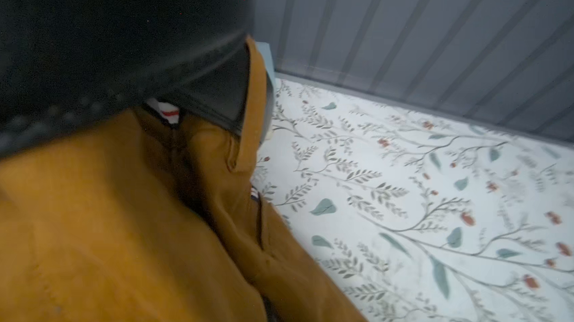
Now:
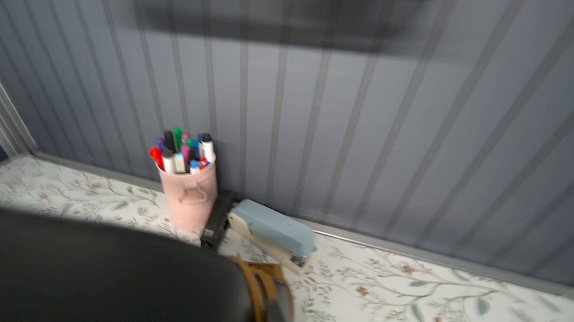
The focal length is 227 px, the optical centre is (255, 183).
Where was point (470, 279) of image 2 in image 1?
[485, 133]
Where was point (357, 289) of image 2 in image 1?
[379, 141]
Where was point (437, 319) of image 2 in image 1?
[453, 164]
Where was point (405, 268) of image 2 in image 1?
[425, 123]
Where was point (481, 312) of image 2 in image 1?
[492, 159]
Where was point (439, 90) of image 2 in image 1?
out of view
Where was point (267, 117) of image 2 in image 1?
out of view
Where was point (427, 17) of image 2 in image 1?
out of view
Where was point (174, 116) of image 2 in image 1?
out of view
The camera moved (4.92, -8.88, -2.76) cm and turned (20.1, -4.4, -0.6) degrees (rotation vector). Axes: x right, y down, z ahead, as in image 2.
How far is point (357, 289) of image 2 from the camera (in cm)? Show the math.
Same point in image 1: (379, 141)
Lens distortion: small, but non-square pixels can throw off triangulation
Depth by eye ≈ 33.6 cm
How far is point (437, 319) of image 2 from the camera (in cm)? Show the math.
Same point in image 1: (453, 164)
Lens distortion: small, but non-square pixels can throw off triangulation
Depth by eye ≈ 30.8 cm
